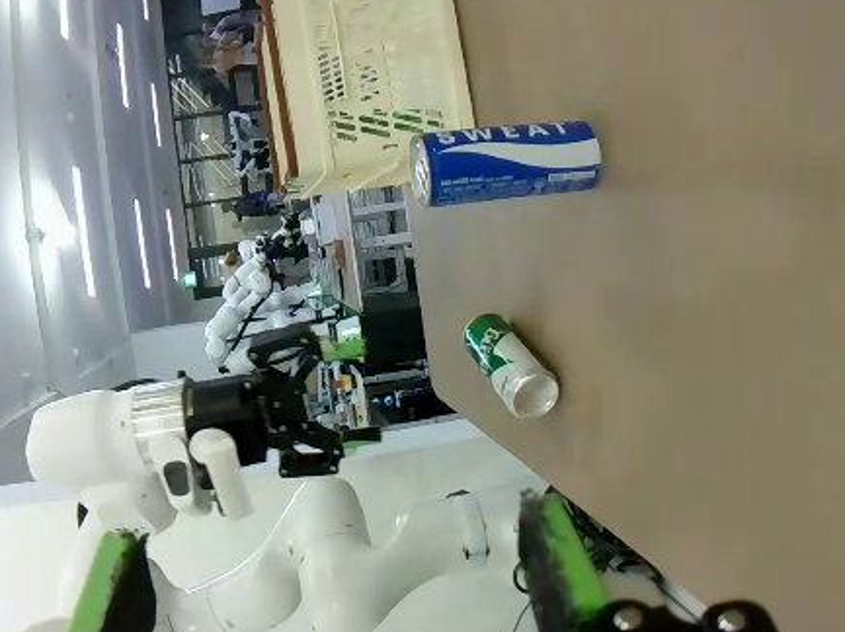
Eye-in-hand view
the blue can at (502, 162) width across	4.9 cm
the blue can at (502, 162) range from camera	45.8 cm
